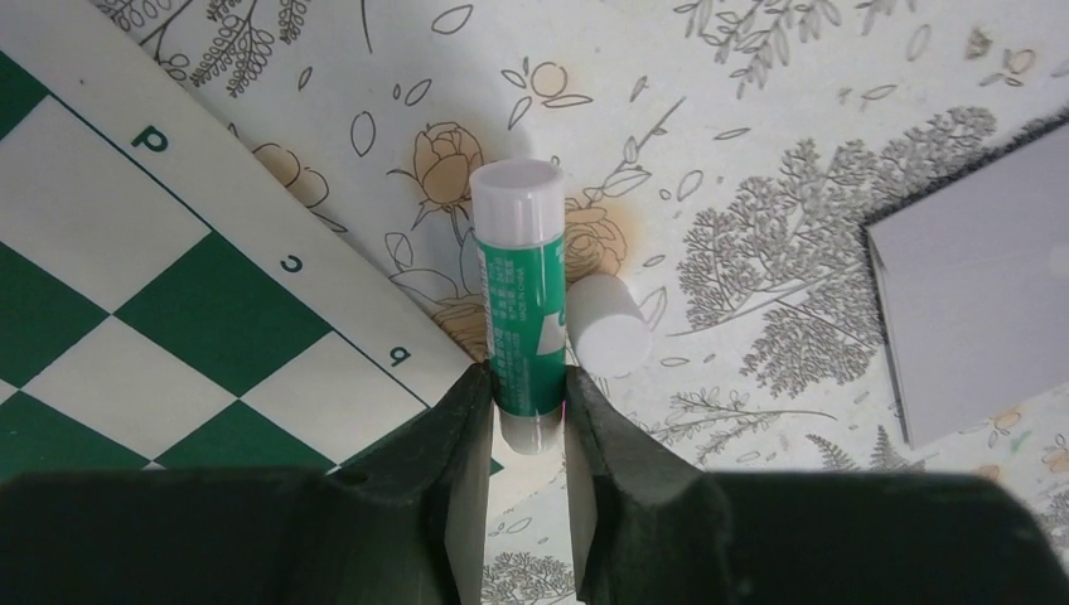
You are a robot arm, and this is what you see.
The distance of the envelope at (x=970, y=251) from the green glue stick at (x=517, y=185) is about 14 cm.
The envelope lies at roughly 16 cm from the camera.
